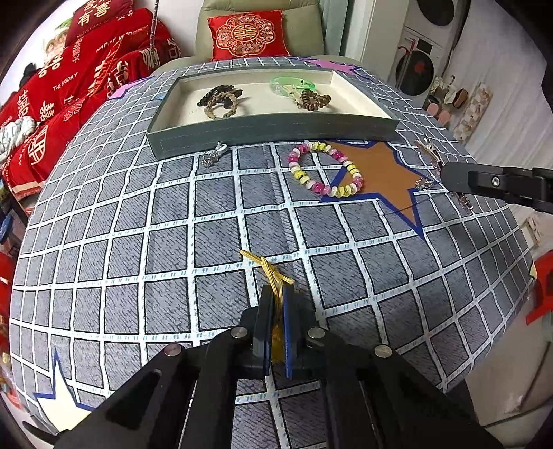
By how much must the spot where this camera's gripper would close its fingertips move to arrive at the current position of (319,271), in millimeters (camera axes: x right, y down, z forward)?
(28, -11, 12)

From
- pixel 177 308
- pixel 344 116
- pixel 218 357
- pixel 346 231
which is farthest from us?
pixel 344 116

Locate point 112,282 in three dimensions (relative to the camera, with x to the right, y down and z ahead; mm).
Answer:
(-128, 36, 125)

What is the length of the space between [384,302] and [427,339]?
5.2 cm

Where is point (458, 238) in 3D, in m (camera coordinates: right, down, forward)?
(0.189, 0.002, 0.167)

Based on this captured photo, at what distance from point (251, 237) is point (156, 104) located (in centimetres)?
32.3

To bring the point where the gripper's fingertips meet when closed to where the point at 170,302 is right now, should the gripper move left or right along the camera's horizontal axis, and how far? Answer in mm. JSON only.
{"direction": "left", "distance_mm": 72}

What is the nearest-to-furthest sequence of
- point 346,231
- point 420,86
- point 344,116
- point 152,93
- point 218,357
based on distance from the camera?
point 218,357 < point 346,231 < point 344,116 < point 152,93 < point 420,86

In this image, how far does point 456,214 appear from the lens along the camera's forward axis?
0.604ft

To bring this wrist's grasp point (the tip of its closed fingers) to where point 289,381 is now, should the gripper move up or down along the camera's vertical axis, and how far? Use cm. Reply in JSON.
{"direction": "down", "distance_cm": 5.1}

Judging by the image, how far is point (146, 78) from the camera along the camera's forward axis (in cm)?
39.4

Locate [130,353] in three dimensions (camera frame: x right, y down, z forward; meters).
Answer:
(-0.100, 0.079, 0.101)

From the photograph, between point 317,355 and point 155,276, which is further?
point 155,276

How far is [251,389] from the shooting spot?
10.1 cm

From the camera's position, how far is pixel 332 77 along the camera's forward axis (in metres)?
0.325

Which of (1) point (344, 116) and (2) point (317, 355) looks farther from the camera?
(1) point (344, 116)

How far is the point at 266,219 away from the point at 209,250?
49 millimetres

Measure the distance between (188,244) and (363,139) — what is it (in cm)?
22.9

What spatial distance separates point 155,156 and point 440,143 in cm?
43.8

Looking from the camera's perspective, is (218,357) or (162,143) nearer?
(218,357)

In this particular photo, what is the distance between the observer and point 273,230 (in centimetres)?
15.7

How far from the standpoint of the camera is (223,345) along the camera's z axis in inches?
2.78

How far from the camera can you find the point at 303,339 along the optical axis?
7.8 centimetres

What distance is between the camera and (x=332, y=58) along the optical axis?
2.498 ft

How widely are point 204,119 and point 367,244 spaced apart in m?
0.240

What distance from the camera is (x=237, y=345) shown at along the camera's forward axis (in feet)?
0.237

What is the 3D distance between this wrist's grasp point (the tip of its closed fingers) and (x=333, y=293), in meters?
0.037
